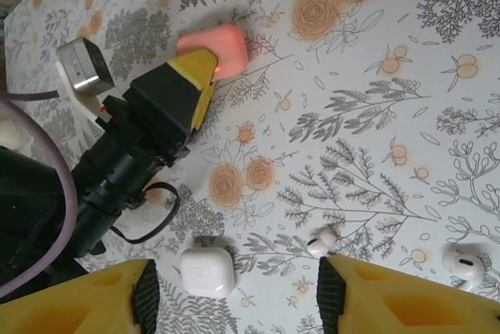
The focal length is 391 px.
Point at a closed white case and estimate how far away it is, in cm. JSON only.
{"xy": [208, 270], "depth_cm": 34.7}
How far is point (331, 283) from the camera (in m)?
0.08
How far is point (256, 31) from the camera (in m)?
0.35
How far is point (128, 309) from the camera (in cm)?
7.0
